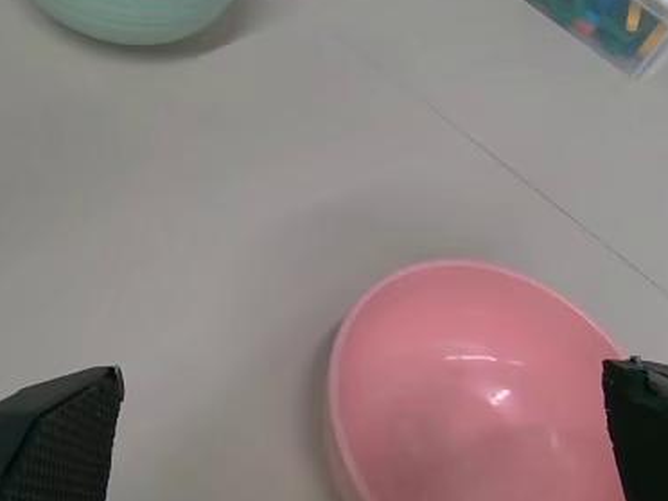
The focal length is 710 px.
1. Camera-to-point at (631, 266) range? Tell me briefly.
Somewhere near 41.6 cm.
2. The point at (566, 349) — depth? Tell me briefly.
Estimated at 30.6 cm.
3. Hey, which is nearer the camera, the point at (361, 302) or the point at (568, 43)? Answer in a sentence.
The point at (361, 302) is closest.
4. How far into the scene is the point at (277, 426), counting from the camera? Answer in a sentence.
It's roughly 27.2 cm from the lens.
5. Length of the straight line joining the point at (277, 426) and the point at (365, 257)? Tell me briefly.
~10.4 cm
